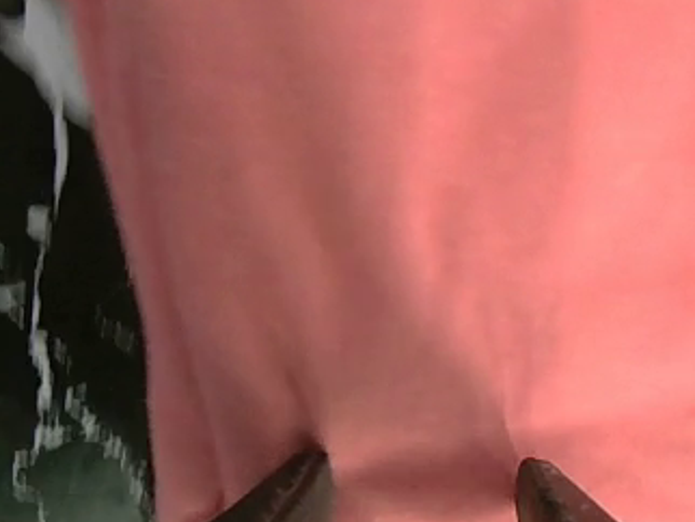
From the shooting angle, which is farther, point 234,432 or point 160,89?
point 234,432

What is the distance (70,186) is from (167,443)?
0.044 m

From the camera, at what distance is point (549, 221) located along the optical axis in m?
0.140

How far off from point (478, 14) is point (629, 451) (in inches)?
3.83

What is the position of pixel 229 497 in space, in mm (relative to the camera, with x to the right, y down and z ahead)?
(-20, 40, 141)

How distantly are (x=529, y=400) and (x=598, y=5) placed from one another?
68mm

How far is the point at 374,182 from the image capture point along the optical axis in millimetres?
125

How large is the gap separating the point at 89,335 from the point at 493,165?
0.066 m

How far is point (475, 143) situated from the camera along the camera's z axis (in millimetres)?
129

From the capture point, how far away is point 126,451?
0.452 ft

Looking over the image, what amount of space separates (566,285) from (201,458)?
0.069 meters

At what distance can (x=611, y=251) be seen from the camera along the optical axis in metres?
0.148

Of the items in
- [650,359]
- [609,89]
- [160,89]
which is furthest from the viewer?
[650,359]

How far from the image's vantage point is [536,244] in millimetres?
140

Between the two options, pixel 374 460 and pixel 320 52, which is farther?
pixel 374 460

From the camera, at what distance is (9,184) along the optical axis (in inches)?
4.50

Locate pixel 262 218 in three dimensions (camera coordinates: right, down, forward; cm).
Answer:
(-1.2, -0.6, 12.3)

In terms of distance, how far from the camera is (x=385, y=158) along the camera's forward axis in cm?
12.3

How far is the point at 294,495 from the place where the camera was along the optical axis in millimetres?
122

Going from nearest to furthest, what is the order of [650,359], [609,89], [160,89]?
[160,89] < [609,89] < [650,359]

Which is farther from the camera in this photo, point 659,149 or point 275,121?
point 659,149

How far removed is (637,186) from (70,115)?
91mm

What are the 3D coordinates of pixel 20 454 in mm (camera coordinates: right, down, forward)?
(-50, 30, 130)
